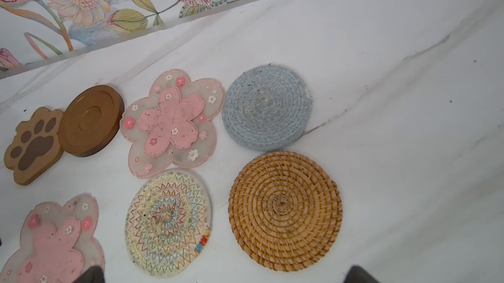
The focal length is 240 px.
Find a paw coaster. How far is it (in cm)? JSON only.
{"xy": [33, 150], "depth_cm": 38.1}
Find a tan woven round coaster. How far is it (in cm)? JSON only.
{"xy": [285, 203], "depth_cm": 23.7}
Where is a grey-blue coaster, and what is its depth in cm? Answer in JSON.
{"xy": [266, 111], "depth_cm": 28.1}
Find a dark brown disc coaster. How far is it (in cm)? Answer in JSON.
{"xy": [89, 125], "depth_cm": 36.3}
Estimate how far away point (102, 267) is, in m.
0.273
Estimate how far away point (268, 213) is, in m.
0.239
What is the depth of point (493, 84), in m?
0.226
